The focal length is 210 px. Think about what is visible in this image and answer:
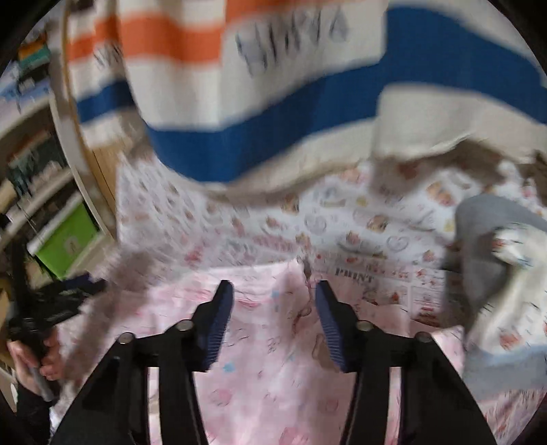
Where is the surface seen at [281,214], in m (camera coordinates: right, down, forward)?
(0.012, -0.023, 0.320)

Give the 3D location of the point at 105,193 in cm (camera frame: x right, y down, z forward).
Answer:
(-100.0, -21.3, 93.6)

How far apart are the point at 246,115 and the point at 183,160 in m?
0.098

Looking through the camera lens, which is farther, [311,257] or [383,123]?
[311,257]

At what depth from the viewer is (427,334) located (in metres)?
0.061

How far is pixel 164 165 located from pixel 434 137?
0.930ft

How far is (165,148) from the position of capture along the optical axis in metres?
0.209

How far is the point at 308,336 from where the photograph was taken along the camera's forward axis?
19.3 cm

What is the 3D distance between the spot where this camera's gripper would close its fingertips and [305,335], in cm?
10.0

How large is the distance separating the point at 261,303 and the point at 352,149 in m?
0.204

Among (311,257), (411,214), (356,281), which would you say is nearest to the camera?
(411,214)

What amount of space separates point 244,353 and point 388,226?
0.236 metres

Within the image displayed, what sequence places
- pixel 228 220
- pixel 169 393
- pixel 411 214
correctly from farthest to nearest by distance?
pixel 228 220, pixel 411 214, pixel 169 393

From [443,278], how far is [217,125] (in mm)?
352

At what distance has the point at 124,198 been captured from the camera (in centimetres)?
44.7

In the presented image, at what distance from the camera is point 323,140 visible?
0.679 ft

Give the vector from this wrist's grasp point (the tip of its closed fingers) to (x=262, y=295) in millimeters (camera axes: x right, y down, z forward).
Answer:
(-15, 45, 120)

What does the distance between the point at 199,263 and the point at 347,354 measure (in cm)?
27.9

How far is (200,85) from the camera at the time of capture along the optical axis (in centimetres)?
17.7

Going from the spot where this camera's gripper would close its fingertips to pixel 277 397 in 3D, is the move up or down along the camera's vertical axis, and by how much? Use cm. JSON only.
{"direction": "down", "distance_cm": 11.2}

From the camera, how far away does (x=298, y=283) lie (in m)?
0.258

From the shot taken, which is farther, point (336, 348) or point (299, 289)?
point (299, 289)

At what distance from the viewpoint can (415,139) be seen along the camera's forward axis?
0.339 ft

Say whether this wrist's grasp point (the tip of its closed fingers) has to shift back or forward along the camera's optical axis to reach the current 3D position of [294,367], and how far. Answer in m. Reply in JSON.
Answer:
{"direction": "forward", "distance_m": 0.037}

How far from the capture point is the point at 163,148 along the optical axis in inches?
8.35

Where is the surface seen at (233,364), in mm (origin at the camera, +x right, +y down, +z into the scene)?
(-40, 133, 175)
